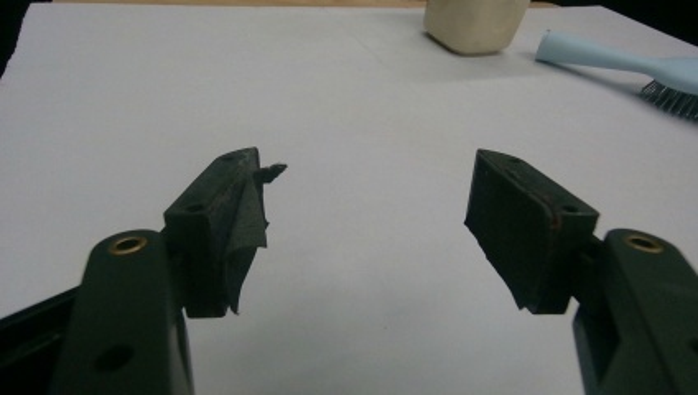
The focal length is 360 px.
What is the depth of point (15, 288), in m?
0.14
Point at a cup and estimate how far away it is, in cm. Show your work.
Location: (473, 25)
Edges: (425, 27), (517, 27)
Size in the image = 517 - 425 = 92 px
True size ≈ 9.4 cm
Depth = focal length * true size / size in the image = 360 * 9.4 / 92 = 36.8 cm
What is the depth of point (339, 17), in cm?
41.2
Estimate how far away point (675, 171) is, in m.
0.27
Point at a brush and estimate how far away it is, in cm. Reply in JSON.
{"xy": [670, 92], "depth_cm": 34.0}
